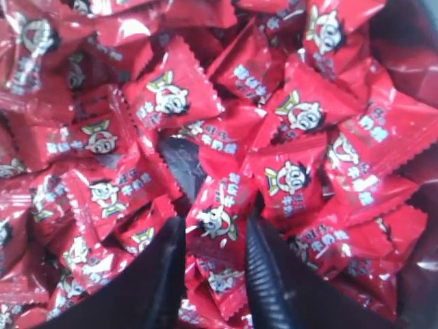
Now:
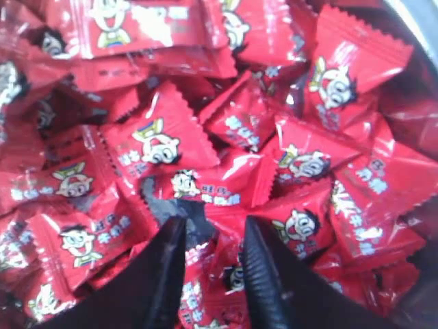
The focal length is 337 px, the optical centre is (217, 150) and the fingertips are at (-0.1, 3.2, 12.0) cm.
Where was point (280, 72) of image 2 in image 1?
[280, 24]
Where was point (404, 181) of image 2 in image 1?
[404, 128]
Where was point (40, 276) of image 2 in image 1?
[72, 227]
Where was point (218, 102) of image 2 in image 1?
[226, 52]
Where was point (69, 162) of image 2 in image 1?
[96, 119]
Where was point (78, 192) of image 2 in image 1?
[104, 149]
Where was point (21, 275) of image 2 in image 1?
[56, 226]
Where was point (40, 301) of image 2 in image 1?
[73, 252]
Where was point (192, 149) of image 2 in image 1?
[200, 100]
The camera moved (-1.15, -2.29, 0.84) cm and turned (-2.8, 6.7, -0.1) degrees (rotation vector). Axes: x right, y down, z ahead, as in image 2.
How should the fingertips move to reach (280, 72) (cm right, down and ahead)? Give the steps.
Match in image 1: (280, 24)
Lens distortion: small
Without the rotation = (280, 24) rotated by (2.8, -6.7, 0.1) degrees = (241, 7)
Parallax in y = 7 - 72 = -65 px
Pixels from centre = 7 - 150 = -143 px
Depth = (focal length * move down - pixels from centre * move ahead) / parallax = (337 * (-2.29) - (-143) * 0.84) / (-65) = (-771.73 - (-120.12)) / (-65) = -651.61 / (-65) = 10.0 cm
Right of the camera = (x - centre x) * depth / focal length = (280 - 217) * 10.0 / 337 = 1.9 cm
Down from the camera = (y - centre y) * depth / focal length = (72 - 150) * 10.0 / 337 = -2.3 cm
Offset = (right, down, depth) - fingertips = (1.9, -2.3, 10.0) - (-0.1, 3.2, 12.0) = (2.0, -5.5, -2.0) cm
Between the fingers? no
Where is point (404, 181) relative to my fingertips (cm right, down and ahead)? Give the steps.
Match in image 1: (404, 128)
Lens distortion: small
Without the rotation = (404, 128) rotated by (2.8, -6.7, 0.1) degrees = (356, 113)
Parallax in y = 113 - 181 = -68 px
Pixels from centre = 113 - 150 = -37 px
Depth = (focal length * move down - pixels from centre * move ahead) / parallax = (337 * (-2.29) - (-37) * 0.84) / (-68) = (-771.73 - (-31.08)) / (-68) = -740.65 / (-68) = 10.9 cm
Right of the camera = (x - centre x) * depth / focal length = (404 - 217) * 10.9 / 337 = 6.0 cm
Down from the camera = (y - centre y) * depth / focal length = (181 - 150) * 10.9 / 337 = 1.0 cm
Offset = (right, down, depth) - fingertips = (6.0, 1.0, 10.9) - (-0.1, 3.2, 12.0) = (6.1, -2.2, -1.1) cm
Between the fingers? no
